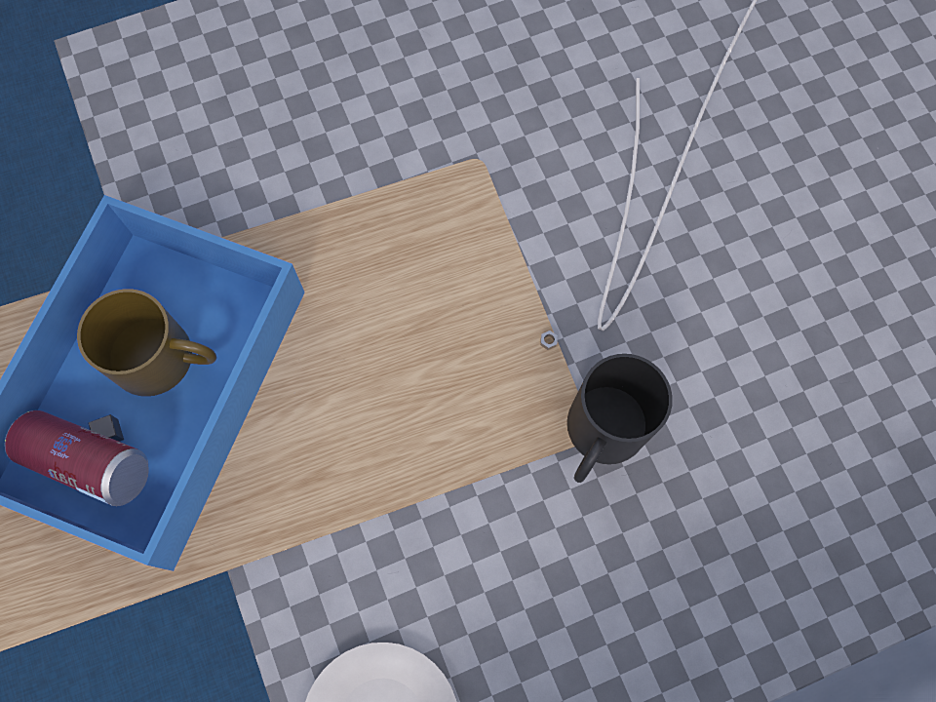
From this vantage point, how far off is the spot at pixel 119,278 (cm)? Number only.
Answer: 92.8
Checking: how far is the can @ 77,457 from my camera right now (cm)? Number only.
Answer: 79.1
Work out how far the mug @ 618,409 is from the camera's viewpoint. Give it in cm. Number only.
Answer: 89.1
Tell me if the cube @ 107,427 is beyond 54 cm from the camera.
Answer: Yes.
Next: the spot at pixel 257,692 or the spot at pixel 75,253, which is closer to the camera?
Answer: spot at pixel 75,253
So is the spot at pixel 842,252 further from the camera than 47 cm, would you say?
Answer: Yes.
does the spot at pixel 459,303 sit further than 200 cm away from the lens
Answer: No.
